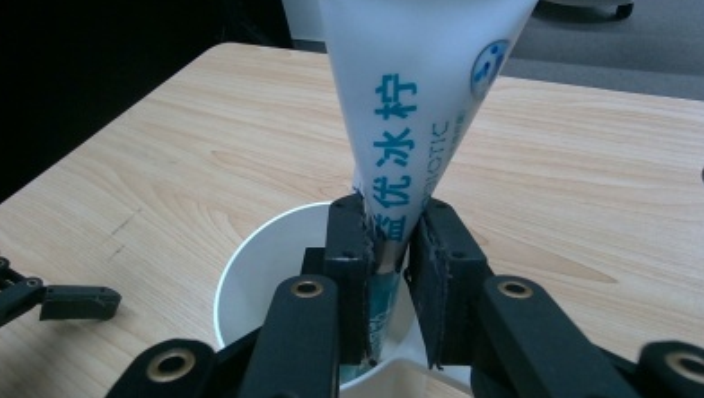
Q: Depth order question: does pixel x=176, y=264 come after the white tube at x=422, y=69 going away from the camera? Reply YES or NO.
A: YES
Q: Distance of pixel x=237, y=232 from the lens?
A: 29 cm
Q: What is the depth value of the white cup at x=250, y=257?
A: 16 cm
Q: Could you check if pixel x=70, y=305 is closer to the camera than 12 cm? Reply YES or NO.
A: NO
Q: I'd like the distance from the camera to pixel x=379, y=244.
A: 9 cm
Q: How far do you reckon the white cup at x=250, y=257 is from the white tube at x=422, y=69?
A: 12 cm
